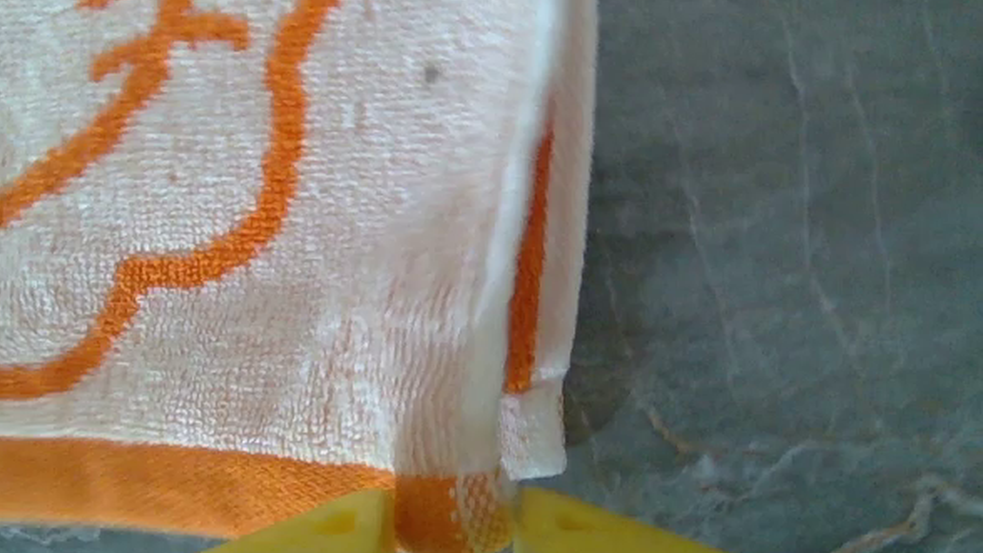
- From the wrist cam's point of view, where is the cream towel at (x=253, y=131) relative to the gripper's aim, horizontally and vertically?
A: left: 0.034 m, up: 0.047 m
B: right: 0.034 m, up: 0.047 m
C: left: 0.034 m, down: 0.047 m
D: right: 0.034 m, down: 0.047 m
- A
- How far ahead of your fingertips is the cream towel, counting only the way the gripper faces?
A: 0.038 m
B: 0.008 m
C: 0.018 m
D: 0.083 m
- A
